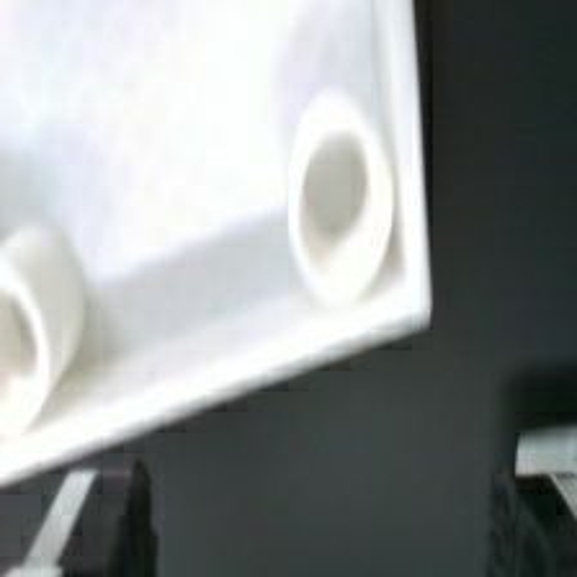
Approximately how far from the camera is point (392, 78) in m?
0.139

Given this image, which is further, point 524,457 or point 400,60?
point 524,457

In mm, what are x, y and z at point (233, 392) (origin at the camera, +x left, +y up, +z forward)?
(25, -25, 169)

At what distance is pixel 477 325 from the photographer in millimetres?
167

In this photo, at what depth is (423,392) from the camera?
0.562 ft

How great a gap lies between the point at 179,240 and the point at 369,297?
0.238 feet

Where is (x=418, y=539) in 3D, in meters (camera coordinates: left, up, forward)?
(-0.057, -0.065, 0.185)

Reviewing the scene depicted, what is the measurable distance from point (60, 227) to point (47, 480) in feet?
0.212

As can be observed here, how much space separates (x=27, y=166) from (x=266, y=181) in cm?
8.7

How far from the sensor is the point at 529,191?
157 mm

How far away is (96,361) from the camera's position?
0.161 metres

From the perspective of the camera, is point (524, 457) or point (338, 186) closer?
point (338, 186)

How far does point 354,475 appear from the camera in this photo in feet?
0.584

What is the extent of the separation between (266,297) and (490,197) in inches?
3.50

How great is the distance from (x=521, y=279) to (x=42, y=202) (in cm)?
18.5

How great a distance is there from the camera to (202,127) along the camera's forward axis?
14.8 cm

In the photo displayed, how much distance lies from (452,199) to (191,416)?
0.115m

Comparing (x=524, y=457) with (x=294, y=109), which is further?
(x=524, y=457)

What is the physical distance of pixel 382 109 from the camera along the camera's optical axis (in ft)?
0.482

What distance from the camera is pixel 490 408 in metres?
0.174

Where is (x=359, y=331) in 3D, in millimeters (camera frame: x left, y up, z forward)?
(-23, -9, 141)
